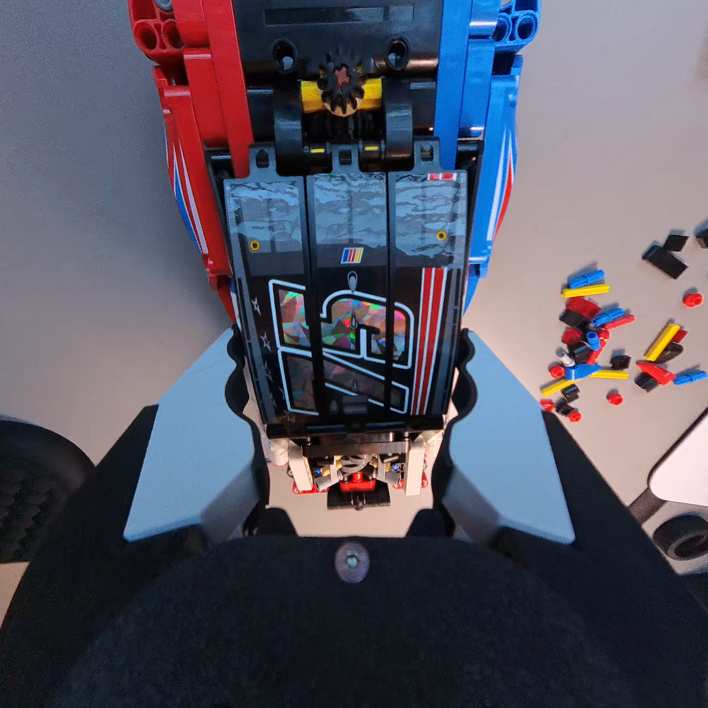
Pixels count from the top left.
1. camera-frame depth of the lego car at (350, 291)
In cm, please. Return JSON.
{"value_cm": 9.7}
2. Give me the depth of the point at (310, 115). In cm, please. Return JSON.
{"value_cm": 9.2}
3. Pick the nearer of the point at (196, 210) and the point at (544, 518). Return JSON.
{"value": "point at (544, 518)"}
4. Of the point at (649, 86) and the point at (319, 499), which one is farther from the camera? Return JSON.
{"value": "point at (319, 499)"}
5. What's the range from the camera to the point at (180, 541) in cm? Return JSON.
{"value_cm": 5.6}
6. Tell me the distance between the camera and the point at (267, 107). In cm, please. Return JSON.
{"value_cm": 9.0}
